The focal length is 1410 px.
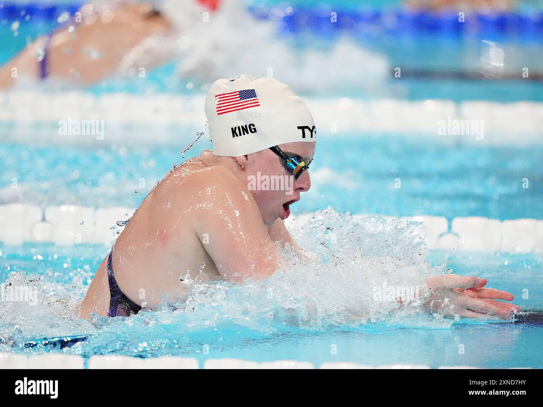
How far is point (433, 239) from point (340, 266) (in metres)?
3.25

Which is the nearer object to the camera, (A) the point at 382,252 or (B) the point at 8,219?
(A) the point at 382,252

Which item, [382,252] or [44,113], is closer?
[382,252]

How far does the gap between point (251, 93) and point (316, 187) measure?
525 centimetres

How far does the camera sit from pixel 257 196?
4617 millimetres

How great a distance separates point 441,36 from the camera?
1953 cm

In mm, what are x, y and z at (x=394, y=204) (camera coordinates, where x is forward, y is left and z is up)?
(9165, -802, -10)

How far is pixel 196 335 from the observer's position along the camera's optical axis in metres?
4.63

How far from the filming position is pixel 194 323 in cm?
461

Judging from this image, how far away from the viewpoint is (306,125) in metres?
4.77

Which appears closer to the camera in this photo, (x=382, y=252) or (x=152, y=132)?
(x=382, y=252)

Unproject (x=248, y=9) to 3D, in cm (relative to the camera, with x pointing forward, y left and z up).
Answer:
(1731, 29, 239)

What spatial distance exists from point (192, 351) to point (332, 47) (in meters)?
12.9

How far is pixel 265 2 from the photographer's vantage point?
24.7 meters

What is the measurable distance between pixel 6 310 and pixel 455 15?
15664 mm

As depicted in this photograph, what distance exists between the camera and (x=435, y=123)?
13040 mm

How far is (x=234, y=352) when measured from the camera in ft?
14.4

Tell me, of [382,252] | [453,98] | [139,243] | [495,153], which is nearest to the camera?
[139,243]

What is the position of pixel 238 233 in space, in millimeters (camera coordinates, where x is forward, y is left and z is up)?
(4172, 99, -89)

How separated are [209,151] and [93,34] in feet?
31.3

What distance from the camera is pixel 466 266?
716 centimetres

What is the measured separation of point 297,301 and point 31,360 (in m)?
0.87

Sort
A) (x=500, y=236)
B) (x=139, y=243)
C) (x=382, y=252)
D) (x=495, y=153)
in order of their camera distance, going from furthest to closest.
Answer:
1. (x=495, y=153)
2. (x=500, y=236)
3. (x=382, y=252)
4. (x=139, y=243)
